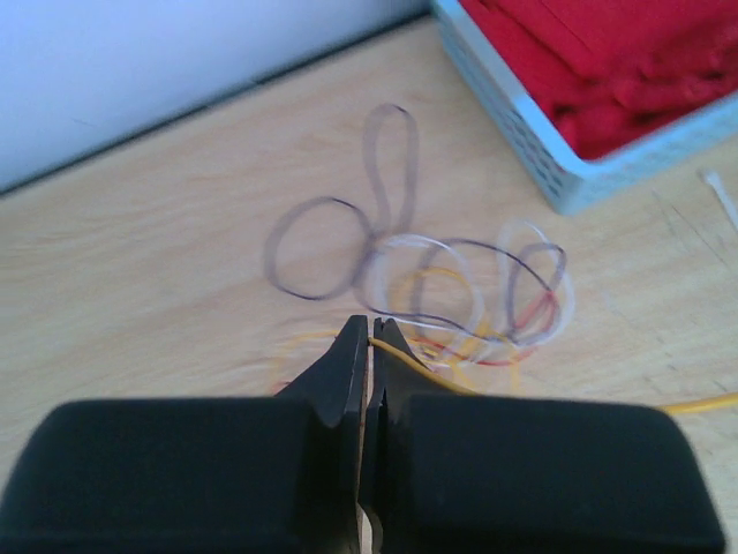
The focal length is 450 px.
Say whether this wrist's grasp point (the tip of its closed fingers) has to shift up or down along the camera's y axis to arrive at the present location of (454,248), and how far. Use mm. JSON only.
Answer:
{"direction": "up", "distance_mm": 40}

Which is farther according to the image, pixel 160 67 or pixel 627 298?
pixel 160 67

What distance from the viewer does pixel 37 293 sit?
1.295 ft

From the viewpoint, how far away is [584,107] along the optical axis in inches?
11.53

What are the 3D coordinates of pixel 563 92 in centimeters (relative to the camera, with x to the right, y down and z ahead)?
(13.4, -12.9, 30.9)

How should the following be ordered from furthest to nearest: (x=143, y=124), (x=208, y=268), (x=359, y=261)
1. (x=143, y=124)
2. (x=208, y=268)
3. (x=359, y=261)

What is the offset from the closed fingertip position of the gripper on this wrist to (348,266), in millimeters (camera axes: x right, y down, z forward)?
(-8, -28, 194)

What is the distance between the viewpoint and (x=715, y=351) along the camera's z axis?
10.96 inches

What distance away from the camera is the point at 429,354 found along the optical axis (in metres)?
0.313

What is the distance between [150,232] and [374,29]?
0.283 meters

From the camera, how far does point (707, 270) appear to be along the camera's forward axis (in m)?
0.292

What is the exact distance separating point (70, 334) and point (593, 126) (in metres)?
0.427

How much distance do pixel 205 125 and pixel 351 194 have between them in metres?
0.160

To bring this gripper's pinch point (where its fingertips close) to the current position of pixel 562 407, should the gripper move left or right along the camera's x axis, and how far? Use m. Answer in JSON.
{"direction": "right", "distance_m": 0.021}

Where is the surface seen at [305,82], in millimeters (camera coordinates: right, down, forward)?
(-56, -174, 399)

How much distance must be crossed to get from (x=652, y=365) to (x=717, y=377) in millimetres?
37

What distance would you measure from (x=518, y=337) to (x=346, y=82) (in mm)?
256

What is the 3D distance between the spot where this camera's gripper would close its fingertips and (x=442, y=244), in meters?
0.198

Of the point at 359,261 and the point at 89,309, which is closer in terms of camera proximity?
the point at 359,261

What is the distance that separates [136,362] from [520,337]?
29.2 centimetres

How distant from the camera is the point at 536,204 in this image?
12.90 inches

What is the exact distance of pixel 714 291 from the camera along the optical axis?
28.8cm

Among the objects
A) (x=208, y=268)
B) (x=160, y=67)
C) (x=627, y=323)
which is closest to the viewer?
(x=627, y=323)

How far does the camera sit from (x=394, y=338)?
0.118m

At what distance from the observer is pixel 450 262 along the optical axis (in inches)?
12.93

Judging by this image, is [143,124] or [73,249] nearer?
[73,249]

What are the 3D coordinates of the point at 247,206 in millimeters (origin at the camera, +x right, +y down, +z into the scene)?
(-101, -61, 376)
